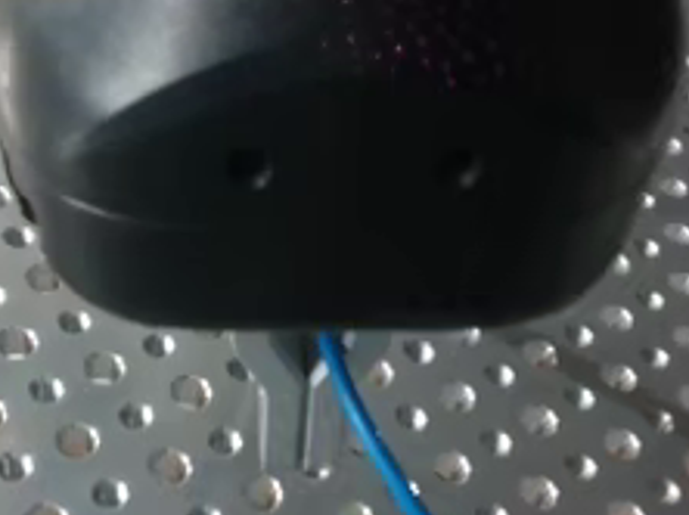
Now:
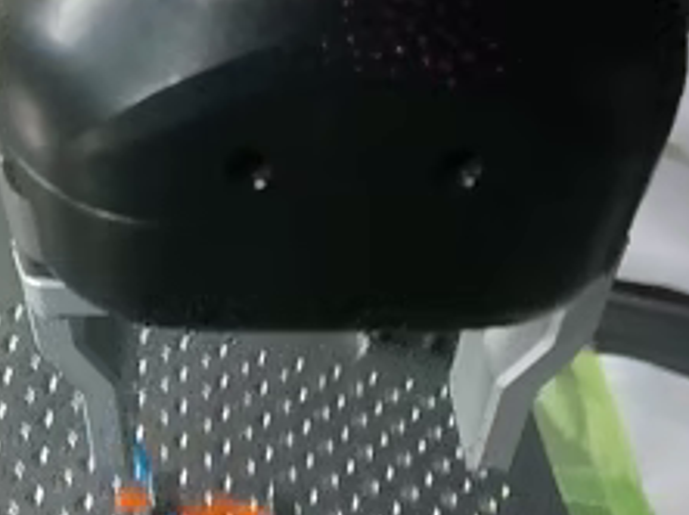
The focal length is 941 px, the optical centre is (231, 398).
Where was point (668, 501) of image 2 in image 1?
out of view
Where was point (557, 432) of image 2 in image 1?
out of view
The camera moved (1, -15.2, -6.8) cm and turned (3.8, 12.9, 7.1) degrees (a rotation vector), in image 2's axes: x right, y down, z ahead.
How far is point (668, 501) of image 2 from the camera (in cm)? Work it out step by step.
Match in image 1: out of view, so can't triangulate
Depth ≈ 48.2 cm
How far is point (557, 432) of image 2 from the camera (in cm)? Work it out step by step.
Match in image 1: out of view, so can't triangulate
Depth ≈ 49.1 cm
